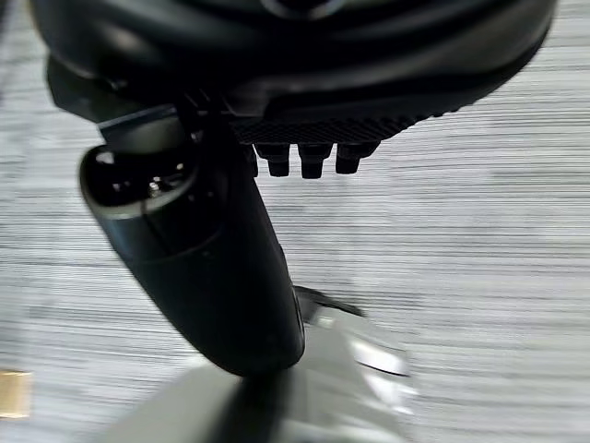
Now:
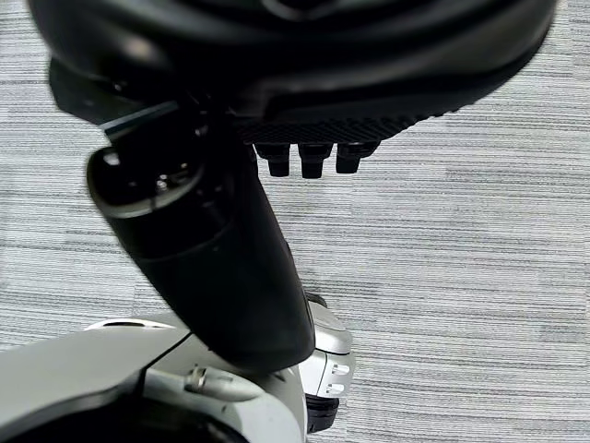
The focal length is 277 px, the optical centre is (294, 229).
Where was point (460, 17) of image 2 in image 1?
on the gripper
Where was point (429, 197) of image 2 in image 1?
[469, 202]
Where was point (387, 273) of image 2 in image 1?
[428, 283]
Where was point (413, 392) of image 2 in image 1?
[462, 408]
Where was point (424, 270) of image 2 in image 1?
[468, 279]
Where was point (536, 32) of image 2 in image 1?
on the gripper
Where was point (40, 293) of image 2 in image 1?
[88, 308]
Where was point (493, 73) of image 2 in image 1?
on the gripper
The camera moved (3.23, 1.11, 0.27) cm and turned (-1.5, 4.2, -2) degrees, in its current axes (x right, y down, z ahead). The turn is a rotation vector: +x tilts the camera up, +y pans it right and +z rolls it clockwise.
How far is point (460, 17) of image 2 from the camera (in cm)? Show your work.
In image 1: it moves with the camera, so can't triangulate
Depth ~ 3.9 cm
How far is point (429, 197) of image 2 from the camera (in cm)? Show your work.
In image 1: (469, 202)
Lens distortion: small
Corrected for the turn = (469, 202) rotated by (1.5, -4.2, 2) degrees = (443, 201)
Parallax in x = 443 - 429 = 14 px
Pixels from centre = 443 - 294 = 149 px
Depth = (focal length * move right - pixels from centre * move ahead) / parallax = (277 * 3.23 - 149 * 0.27) / 14 = (894.71 - 40.23) / 14 = 854.48 / 14 = 61.0 cm
